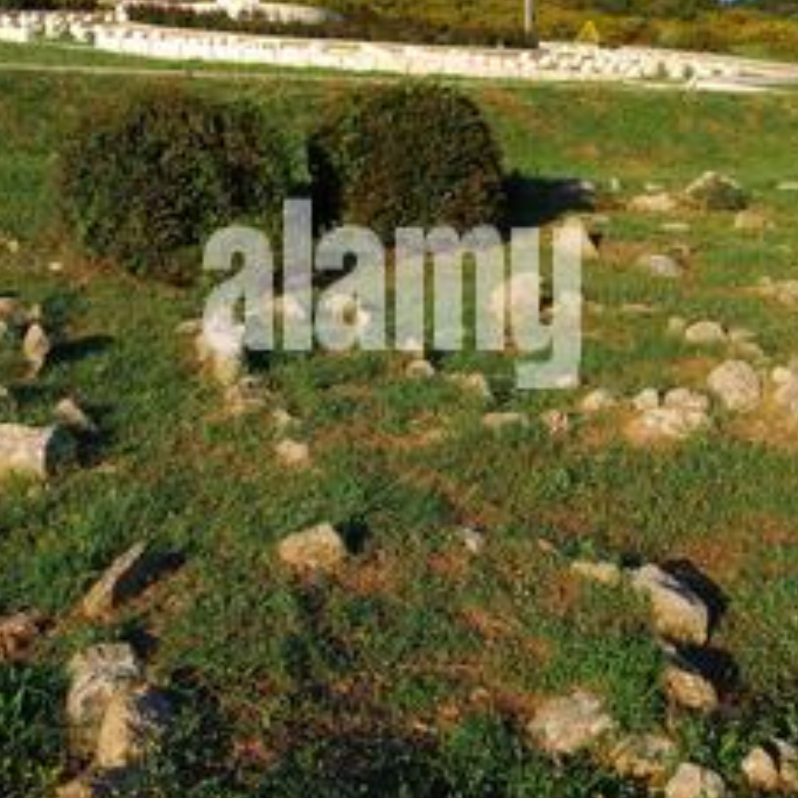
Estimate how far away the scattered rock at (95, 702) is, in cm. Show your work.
Endpoints: (107, 643), (98, 756)
Real size ≈ 36.5 cm
Size in the image = √((107 - 98)² + (756 - 643)²) = 113 px
Focal length ≈ 1290 px
Distance = focal length · real size / size in the image = 1290 · 36.5 / 113 = 416.7 cm
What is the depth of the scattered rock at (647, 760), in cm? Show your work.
Endpoints: (610, 756), (676, 756)
Real size ≈ 20.9 cm
Size in the image = 676 - 610 = 66 px
Distance = focal length · real size / size in the image = 1290 · 20.9 / 66 = 408.5 cm
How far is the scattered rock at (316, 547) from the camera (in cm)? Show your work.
Endpoints: (277, 550), (347, 550)
Real size ≈ 28.1 cm
Size in the image = 347 - 277 = 70 px
Distance = focal length · real size / size in the image = 1290 · 28.1 / 70 = 517.8 cm
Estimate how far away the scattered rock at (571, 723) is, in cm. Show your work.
Endpoints: (532, 737), (607, 709)
Real size ≈ 26.0 cm
Size in the image = √((607 - 532)² + (737 - 709)²) = 80 px
Distance = focal length · real size / size in the image = 1290 · 26.0 / 80 = 419.2 cm
